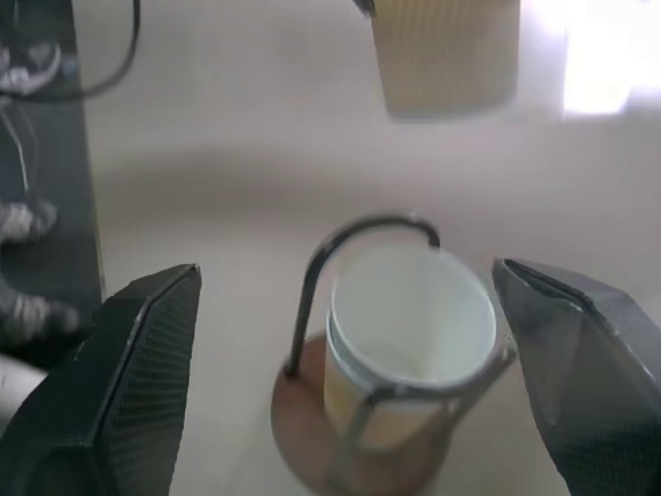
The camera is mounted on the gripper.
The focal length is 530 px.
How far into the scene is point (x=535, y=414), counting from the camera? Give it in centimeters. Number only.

8.9

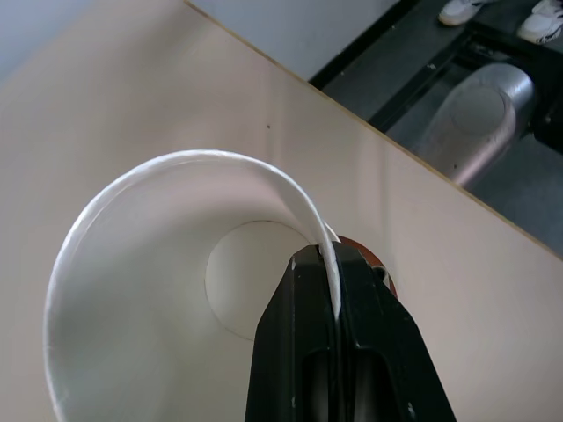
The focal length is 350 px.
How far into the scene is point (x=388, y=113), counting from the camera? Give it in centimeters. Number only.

94.0

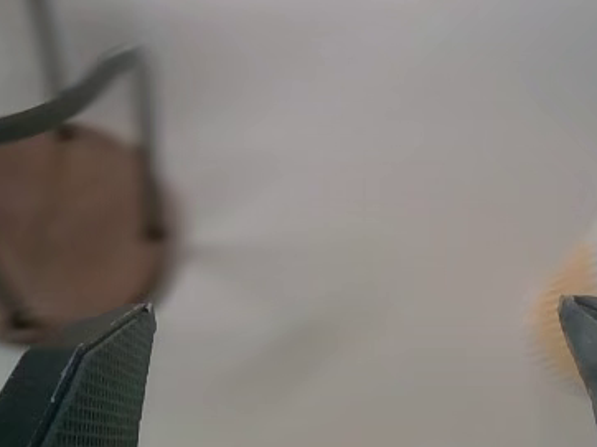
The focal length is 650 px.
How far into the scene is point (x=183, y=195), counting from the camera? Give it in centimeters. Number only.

30.2

